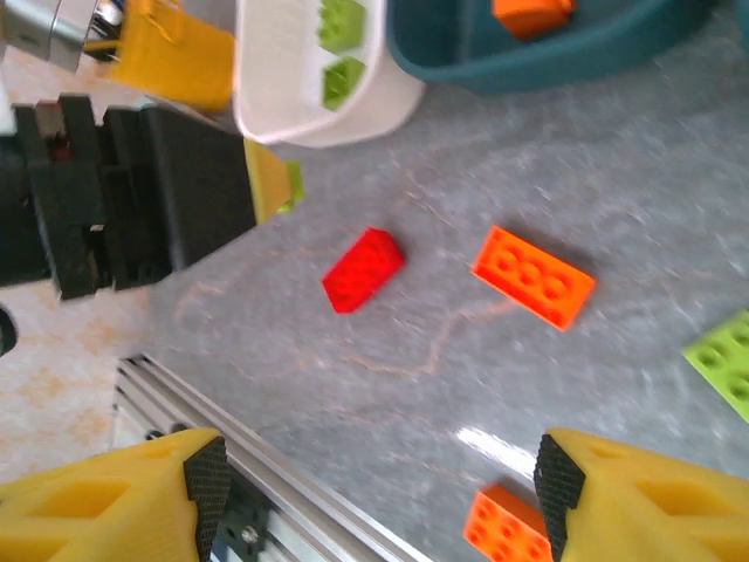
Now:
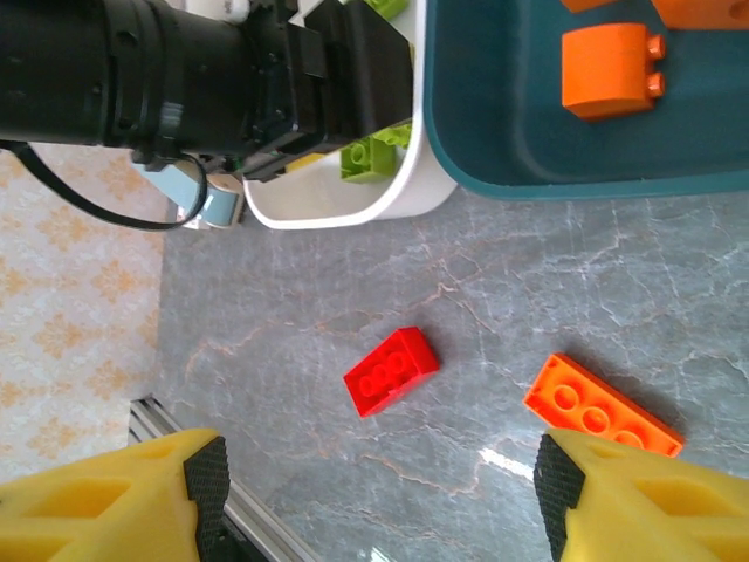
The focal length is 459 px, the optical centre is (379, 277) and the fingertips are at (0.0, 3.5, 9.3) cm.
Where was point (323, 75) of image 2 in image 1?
out of view
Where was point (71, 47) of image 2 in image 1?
out of view
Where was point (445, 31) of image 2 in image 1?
out of view
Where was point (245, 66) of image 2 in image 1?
out of view
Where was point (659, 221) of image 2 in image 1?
[578, 111]
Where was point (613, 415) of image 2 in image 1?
[543, 268]
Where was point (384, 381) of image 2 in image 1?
[357, 280]
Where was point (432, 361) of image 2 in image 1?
[398, 256]
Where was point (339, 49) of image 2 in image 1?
out of view
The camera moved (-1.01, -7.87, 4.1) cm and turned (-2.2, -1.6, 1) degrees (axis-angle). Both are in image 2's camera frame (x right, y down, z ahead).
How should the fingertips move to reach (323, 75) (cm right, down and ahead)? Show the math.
In image 1: out of view, so can't triangulate
Estimated depth ≈ 18.5 cm
Right of the camera = (x − centre x) × depth / focal length = (323 − 379) × 18.5 / 459 = -2.3 cm
Down from the camera = (y − centre y) × depth / focal length = (75 − 277) × 18.5 / 459 = -8.1 cm
From the fingertips = (right, down, depth) − fingertips = (-2.3, -8.1, 18.5) − (0.0, 3.5, 9.3) = (-2.3, -11.6, 9.2) cm
Is that point where the fingertips would close? no
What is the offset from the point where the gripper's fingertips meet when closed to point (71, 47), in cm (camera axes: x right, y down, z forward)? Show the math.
In image 1: out of view, so can't triangulate
Estimated depth ≈ 14.5 cm
Right of the camera ≈ -9.8 cm
Down from the camera ≈ -7.4 cm
From the fingertips = (right, down, depth) − fingertips = (-9.8, -7.4, 14.5) − (0.0, 3.5, 9.3) = (-9.8, -10.9, 5.2) cm
Is that point where the fingertips would close? no
